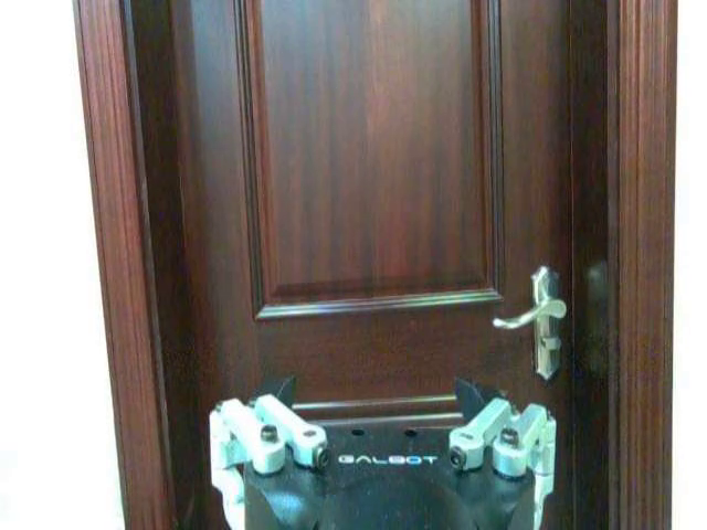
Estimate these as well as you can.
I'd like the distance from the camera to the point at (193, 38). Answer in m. about 0.616 m
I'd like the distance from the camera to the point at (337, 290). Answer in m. about 0.638 m
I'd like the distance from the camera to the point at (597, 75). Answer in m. about 0.530 m
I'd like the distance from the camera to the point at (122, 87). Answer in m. about 0.523 m
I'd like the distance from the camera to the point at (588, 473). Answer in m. about 0.578 m
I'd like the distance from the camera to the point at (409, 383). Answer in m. about 0.634 m
